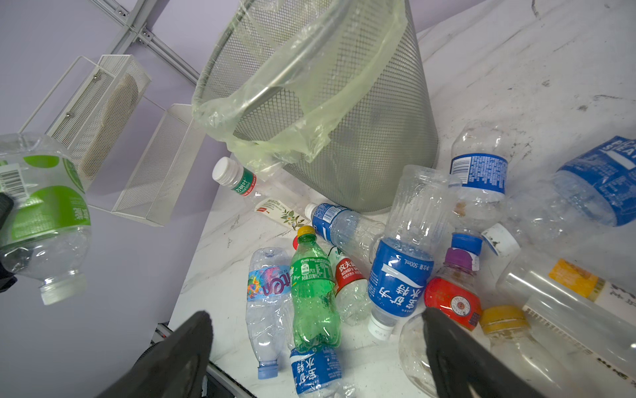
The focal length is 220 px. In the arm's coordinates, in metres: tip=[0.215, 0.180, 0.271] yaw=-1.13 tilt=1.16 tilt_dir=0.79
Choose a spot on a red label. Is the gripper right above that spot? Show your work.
Red label: pixel (458, 303)
Spot straight below the gripper: (445, 335)
Error right in the image ≈ 0.030 m
Error up in the image ≈ 0.024 m
Image right, in the arm's axes = (cos(yaw), sin(yaw)) = (cos(-1.13), sin(-1.13)) = (0.427, -0.904)
Image up, in the arm's axes = (-sin(yaw), cos(yaw)) = (0.904, 0.427)
Move = error right × image right + error up × image up = 0.030 × (0.427, -0.904) + 0.024 × (0.904, 0.427) = (0.035, -0.017) m
New position = tip + move = (0.215, 0.180) + (0.035, -0.017) = (0.250, 0.163) m
Distance to move = √(0.035² + (-0.017)²) = 0.039 m
Lined up (within 0.02 m)? 0.039 ≥ 0.02, so no
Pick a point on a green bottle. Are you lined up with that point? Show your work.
Green bottle: pixel (316, 318)
Spot straight below the gripper: (445, 335)
Error right in the image ≈ -0.122 m
Error up in the image ≈ 0.018 m
Image right, in the arm's axes = (cos(yaw), sin(yaw)) = (cos(-1.13), sin(-1.13)) = (0.427, -0.904)
Image up, in the arm's axes = (-sin(yaw), cos(yaw)) = (0.904, 0.427)
Move = error right × image right + error up × image up = -0.122 × (0.427, -0.904) + 0.018 × (0.904, 0.427) = (-0.036, 0.118) m
New position = tip + move = (0.215, 0.180) + (-0.036, 0.118) = (0.179, 0.298) m
Distance to move = √((-0.036)² + 0.118²) = 0.123 m
Lined up (within 0.02 m)? 0.123 ≥ 0.02, so no
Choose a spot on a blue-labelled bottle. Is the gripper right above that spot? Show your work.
Blue-labelled bottle: pixel (425, 201)
Spot straight below the gripper: (445, 335)
Error right in the image ≈ 0.033 m, ignoring height (the point only appears left of the landing spot because of the viewpoint)
Error up in the image ≈ 0.121 m
Image right, in the arm's axes = (cos(yaw), sin(yaw)) = (cos(-1.13), sin(-1.13)) = (0.427, -0.904)
Image up, in the arm's axes = (-sin(yaw), cos(yaw)) = (0.904, 0.427)
Move = error right × image right + error up × image up = 0.033 × (0.427, -0.904) + 0.121 × (0.904, 0.427) = (0.123, 0.022) m
New position = tip + move = (0.215, 0.180) + (0.123, 0.022) = (0.338, 0.202) m
Distance to move = √(0.123² + 0.022²) = 0.125 m
Lined up (within 0.02 m)? 0.125 ≥ 0.02, so no
